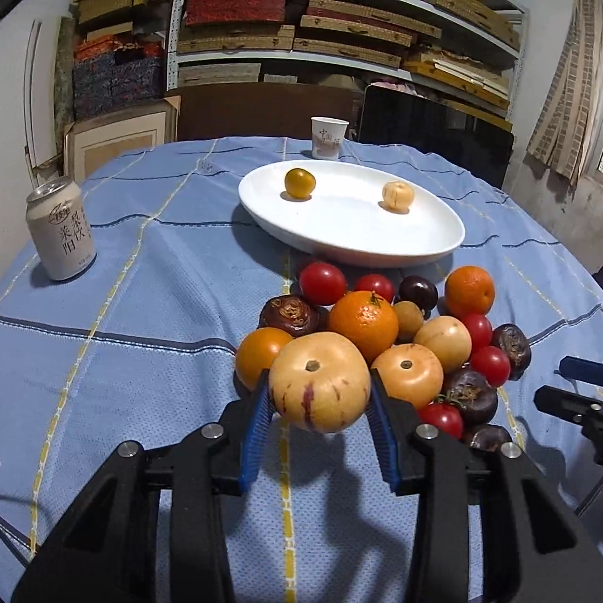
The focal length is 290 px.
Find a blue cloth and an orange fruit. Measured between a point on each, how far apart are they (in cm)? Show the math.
Blue cloth: pixel (109, 356), depth ≈ 15.6 cm
Orange fruit: pixel (362, 316), depth ≈ 16.8 cm
Difference in the image plane ≈ 17.2 cm
Depth difference = 16.8 - 15.6 = 1.2 cm
Distance = √(difference in the image plane² + depth difference²) = √(17.2² + 1.2²) = 17.2 cm
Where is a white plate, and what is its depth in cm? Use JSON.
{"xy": [342, 223], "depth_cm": 30.5}
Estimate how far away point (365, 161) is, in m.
0.549
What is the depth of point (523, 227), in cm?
41.2
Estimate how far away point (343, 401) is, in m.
0.096
